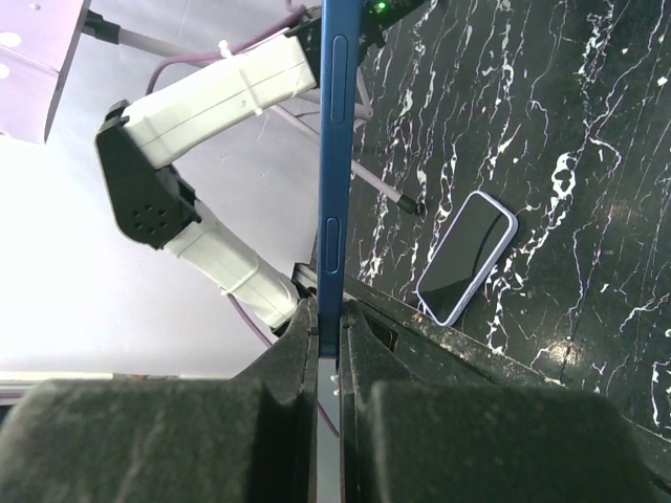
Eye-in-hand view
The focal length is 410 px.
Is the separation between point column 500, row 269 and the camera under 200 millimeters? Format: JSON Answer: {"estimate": false}
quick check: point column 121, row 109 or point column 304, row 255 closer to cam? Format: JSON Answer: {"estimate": "point column 121, row 109"}
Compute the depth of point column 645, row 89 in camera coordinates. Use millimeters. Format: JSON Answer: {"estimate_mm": 325}
